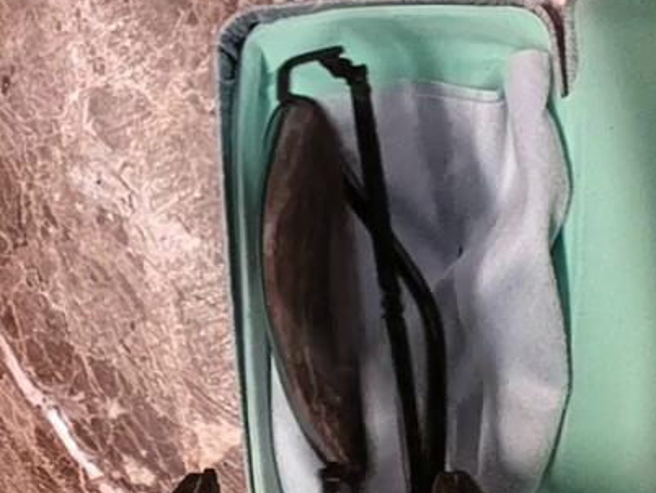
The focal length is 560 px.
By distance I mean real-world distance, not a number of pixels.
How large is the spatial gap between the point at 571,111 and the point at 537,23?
0.018m

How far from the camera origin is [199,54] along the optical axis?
0.121 m

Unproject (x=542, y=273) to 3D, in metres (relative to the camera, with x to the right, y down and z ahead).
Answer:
(0.037, 0.005, 0.091)

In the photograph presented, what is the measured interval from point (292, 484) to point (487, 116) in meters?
0.088

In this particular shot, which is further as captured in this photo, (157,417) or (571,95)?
(157,417)

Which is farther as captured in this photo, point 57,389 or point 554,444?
point 57,389

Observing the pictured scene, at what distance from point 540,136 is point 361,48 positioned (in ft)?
0.130

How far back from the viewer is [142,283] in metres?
0.132

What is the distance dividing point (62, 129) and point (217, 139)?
0.043 m

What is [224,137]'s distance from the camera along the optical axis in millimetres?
110

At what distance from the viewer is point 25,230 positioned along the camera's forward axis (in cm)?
13.5

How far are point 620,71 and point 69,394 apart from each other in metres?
0.152

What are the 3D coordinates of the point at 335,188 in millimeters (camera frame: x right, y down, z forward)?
(1, -11, 107)

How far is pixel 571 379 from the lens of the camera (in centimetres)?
9.2

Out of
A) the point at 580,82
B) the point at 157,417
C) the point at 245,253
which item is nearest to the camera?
the point at 580,82

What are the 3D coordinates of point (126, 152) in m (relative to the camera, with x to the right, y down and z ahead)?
(-0.048, -0.022, 0.127)

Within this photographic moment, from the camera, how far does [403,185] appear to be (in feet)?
0.368

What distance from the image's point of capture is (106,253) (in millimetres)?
132

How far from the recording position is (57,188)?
0.131 metres

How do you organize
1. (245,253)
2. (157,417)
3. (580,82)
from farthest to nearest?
(157,417)
(245,253)
(580,82)

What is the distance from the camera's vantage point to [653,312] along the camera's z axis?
78mm

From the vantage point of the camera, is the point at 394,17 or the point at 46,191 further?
the point at 46,191

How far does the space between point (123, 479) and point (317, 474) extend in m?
0.068
